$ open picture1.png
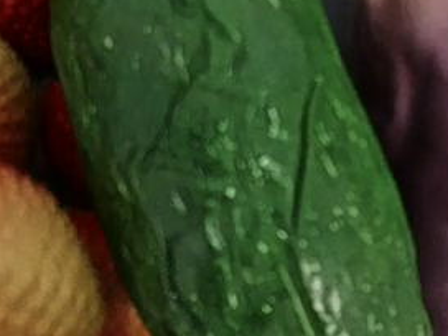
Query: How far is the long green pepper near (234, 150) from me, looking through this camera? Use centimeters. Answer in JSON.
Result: {"result_cm": 6.0}
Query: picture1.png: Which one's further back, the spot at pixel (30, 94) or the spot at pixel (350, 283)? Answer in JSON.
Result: {"result": "spot at pixel (30, 94)"}
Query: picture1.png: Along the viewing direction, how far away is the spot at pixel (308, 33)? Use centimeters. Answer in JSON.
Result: {"result_cm": 6.3}
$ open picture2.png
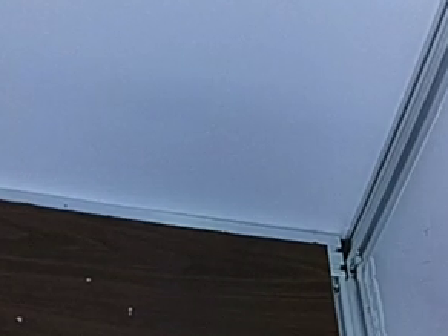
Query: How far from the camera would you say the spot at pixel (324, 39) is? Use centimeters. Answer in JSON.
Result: {"result_cm": 50.1}
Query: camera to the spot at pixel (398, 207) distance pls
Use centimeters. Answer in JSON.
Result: {"result_cm": 57.1}
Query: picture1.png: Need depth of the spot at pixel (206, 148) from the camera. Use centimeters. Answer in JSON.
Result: {"result_cm": 6.1}
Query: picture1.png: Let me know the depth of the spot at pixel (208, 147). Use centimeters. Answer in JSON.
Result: {"result_cm": 6.1}
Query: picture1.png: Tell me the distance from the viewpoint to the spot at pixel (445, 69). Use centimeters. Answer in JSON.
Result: {"result_cm": 9.5}
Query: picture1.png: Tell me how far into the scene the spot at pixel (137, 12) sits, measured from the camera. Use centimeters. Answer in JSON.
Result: {"result_cm": 6.3}
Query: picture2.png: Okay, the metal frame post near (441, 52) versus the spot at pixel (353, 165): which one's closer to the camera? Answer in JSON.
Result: {"result": "metal frame post near (441, 52)"}
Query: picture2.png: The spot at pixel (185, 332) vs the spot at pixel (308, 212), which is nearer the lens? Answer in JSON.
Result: {"result": "spot at pixel (185, 332)"}
